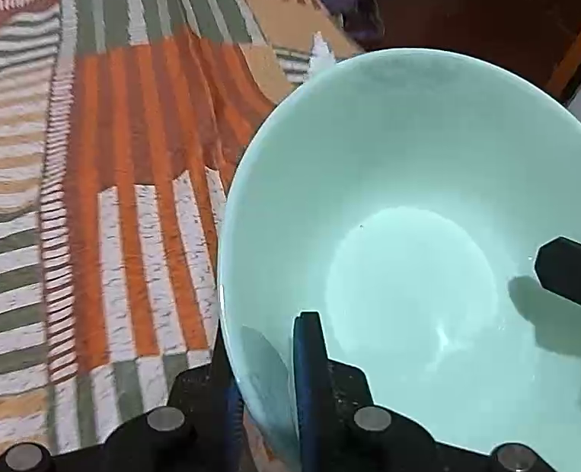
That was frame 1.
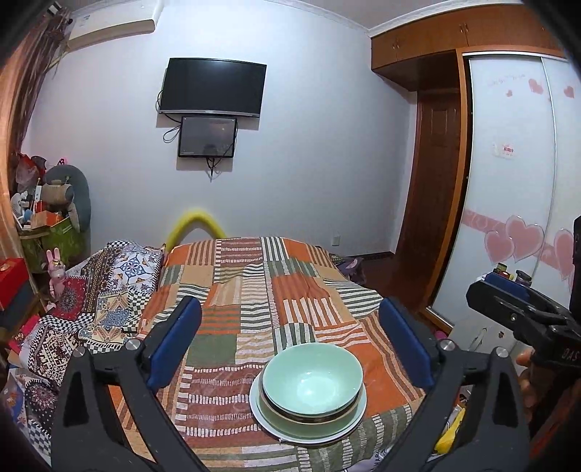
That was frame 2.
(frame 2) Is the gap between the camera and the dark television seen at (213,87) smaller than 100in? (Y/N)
Y
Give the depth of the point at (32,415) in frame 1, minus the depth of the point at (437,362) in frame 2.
5.2in
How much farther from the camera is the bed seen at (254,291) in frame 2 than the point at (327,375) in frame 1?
22.6in
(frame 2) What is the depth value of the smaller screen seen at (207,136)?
52.5in
